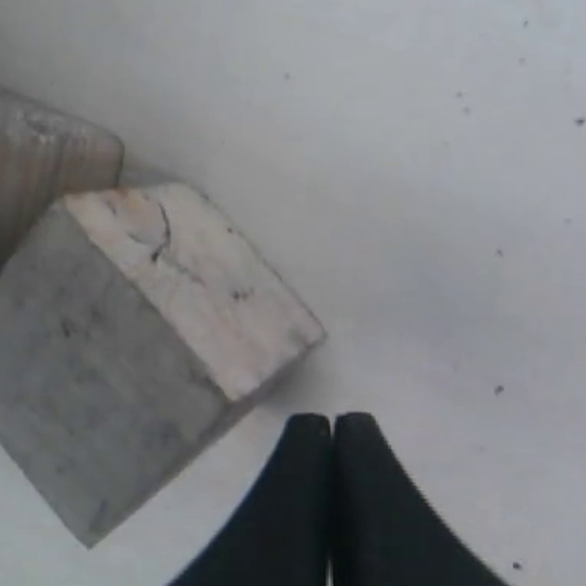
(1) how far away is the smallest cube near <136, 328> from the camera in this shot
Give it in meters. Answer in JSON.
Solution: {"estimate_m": 0.107}
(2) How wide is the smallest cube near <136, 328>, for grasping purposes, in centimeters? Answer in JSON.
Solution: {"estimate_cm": 5.2}
